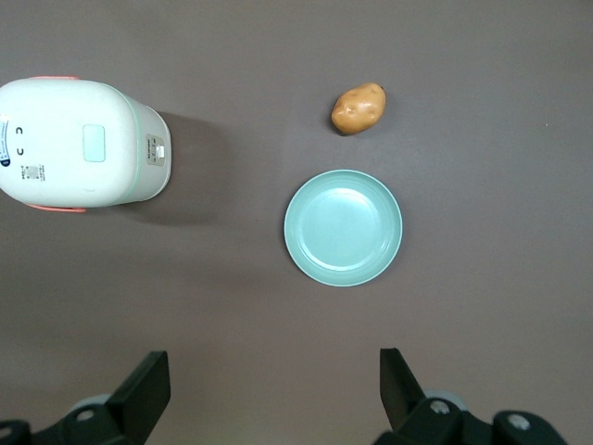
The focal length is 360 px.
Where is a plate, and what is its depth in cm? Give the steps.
Location: (343, 227)
Endpoints: (283, 228), (402, 228)
Apparent span = 402 − 283 = 119 px
Real span ≈ 20.1 cm
Distance from the camera = focal length × real span ÷ apparent span = 360 × 20.1 ÷ 119 = 60.8 cm
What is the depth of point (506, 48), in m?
0.58
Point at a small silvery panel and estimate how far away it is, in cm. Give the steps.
Location: (155, 150)
Endpoints: (155, 136), (155, 165)
Apparent span = 165 − 136 = 29 px
Real span ≈ 4.2 cm
Distance from the camera = focal length × real span ÷ apparent span = 360 × 4.2 ÷ 29 = 52.1 cm
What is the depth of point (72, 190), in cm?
44.7
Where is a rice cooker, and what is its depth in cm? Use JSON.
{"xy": [80, 141], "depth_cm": 43.6}
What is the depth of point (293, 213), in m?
0.61
